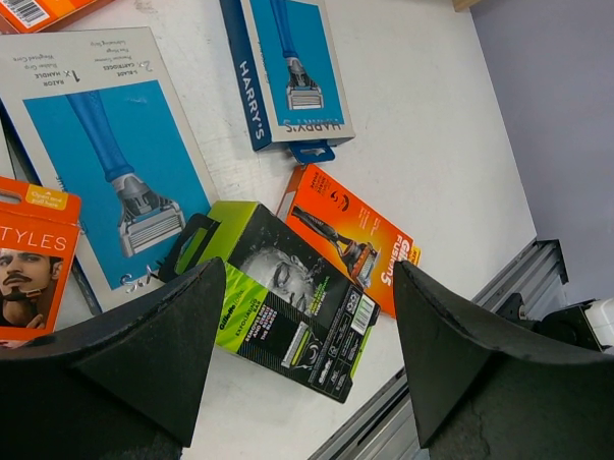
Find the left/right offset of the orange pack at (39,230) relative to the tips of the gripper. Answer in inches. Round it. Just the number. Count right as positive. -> -6
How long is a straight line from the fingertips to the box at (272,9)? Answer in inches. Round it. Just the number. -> 13
